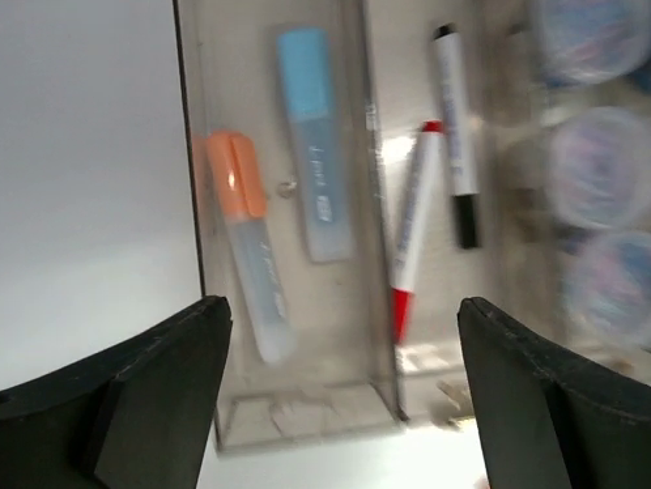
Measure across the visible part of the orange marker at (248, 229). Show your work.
Real size ≈ 11.8 cm
Edges: (226, 132), (279, 362)
Size in pixels = √((279 - 226)² + (362 - 132)²) = 236 px
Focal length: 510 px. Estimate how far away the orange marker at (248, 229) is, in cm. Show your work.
Depth = focal length × real size / size in pixels = 510 × 11.8 / 236 = 25.5 cm
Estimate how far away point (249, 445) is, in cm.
20.9
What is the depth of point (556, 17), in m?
0.24
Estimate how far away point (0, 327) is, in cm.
25.1
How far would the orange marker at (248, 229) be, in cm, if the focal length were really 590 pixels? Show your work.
Depth = focal length × real size / size in pixels = 590 × 11.8 / 236 = 29.5 cm
